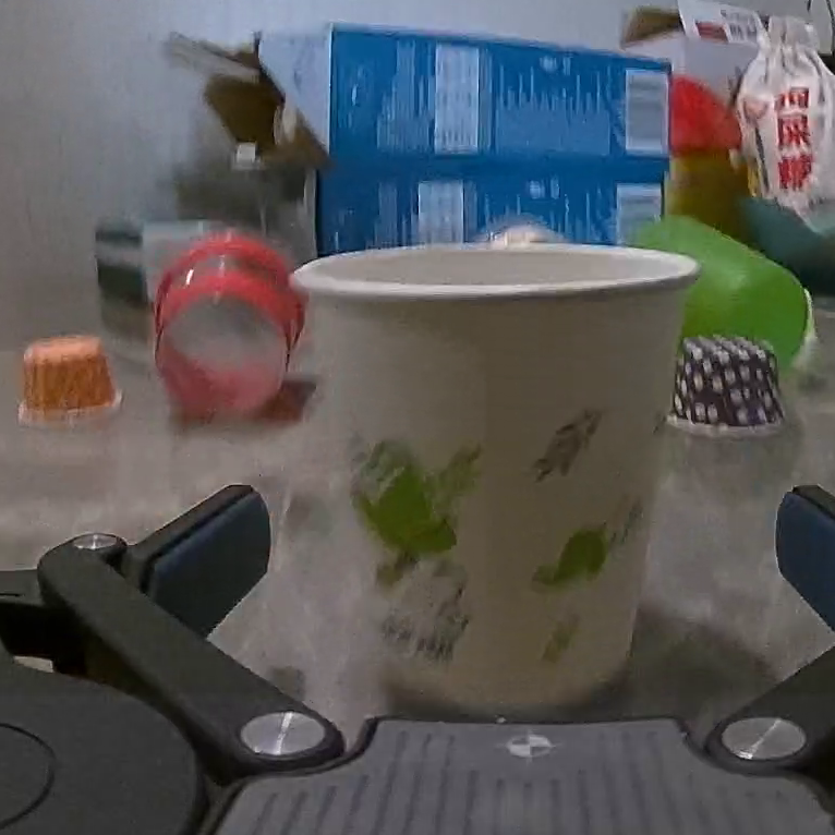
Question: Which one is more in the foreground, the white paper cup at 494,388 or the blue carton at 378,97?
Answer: the white paper cup

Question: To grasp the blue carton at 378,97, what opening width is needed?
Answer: 96 mm

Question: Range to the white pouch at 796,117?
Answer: 643 mm

